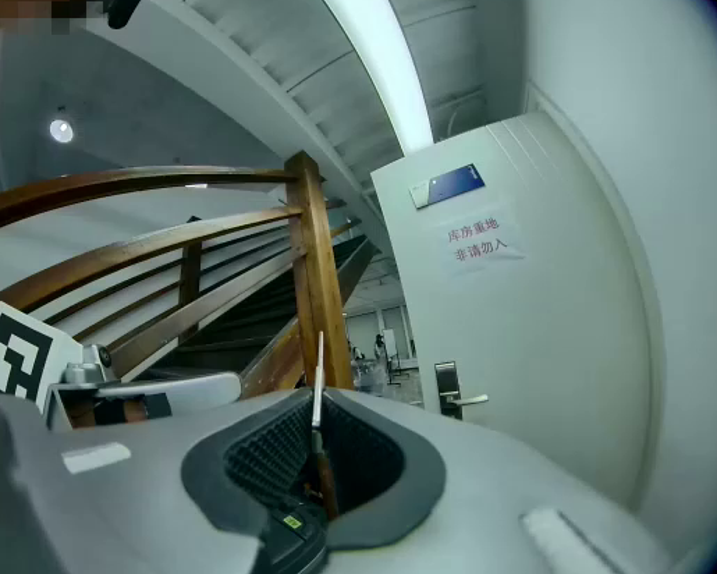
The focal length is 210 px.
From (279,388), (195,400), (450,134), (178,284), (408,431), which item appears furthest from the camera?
(178,284)

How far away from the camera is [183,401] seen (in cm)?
9.3

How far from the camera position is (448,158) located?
2.664ft

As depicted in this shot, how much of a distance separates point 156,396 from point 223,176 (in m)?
0.732

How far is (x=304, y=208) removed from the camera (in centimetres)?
100.5

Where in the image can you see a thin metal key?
(318, 382)

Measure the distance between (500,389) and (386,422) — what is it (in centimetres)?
79.1

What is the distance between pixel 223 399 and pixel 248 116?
1.234 metres

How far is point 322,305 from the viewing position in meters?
0.873

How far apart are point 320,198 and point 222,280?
154.6 centimetres

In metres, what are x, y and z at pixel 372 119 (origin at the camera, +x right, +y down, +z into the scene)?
(0.125, -1.139, 1.222)

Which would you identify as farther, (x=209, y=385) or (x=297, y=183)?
(x=297, y=183)

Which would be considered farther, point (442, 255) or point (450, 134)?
point (450, 134)

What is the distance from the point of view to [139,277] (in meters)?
1.168

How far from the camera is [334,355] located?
2.710 feet

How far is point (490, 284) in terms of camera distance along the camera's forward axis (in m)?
0.698

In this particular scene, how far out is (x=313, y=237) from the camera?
37.37 inches

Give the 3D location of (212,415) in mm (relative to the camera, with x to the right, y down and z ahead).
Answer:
(-55, 50, 61)
